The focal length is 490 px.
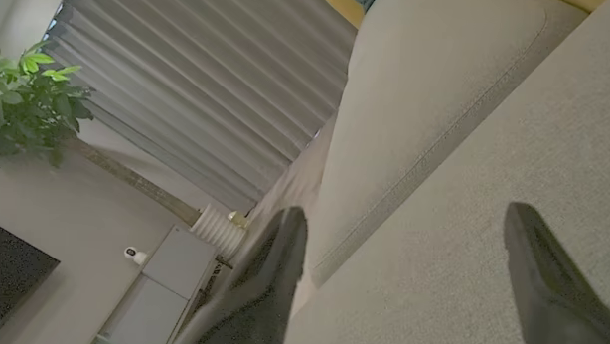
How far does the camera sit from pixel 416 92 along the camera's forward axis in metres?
0.735

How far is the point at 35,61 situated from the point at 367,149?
3460 mm

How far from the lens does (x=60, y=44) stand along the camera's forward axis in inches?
164.15

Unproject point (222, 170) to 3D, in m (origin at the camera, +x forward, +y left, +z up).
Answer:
(4.417, 0.693, 0.010)

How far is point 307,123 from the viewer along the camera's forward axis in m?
4.108

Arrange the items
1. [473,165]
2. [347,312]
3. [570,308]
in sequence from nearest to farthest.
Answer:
[570,308]
[473,165]
[347,312]

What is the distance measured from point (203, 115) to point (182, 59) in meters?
0.469

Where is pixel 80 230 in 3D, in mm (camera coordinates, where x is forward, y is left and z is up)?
(3439, 1413, -377)

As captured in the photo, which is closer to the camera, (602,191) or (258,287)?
(258,287)

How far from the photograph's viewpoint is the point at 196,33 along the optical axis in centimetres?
396.0

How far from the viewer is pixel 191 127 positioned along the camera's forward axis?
429.4 cm

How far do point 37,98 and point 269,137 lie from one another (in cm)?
159.4

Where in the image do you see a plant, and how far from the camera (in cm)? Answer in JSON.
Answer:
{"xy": [23, 104], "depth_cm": 344.1}

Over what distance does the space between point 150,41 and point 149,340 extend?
2340 mm

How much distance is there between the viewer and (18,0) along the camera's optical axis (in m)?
4.029

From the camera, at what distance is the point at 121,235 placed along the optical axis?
3602 millimetres

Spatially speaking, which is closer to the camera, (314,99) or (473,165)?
(473,165)

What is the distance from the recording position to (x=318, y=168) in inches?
122.98
